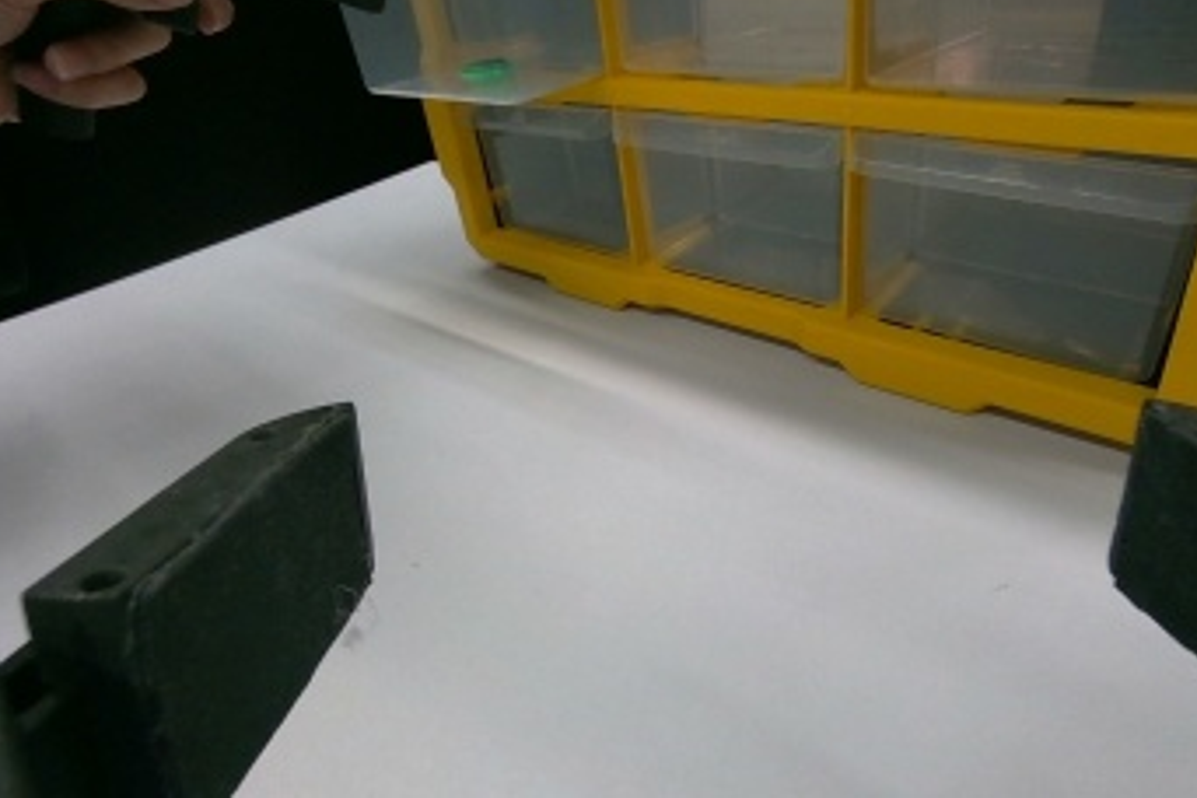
the box located at (1030,246) real-world length: 4 inches
camera depth of the box located at (1030,246): 11 inches
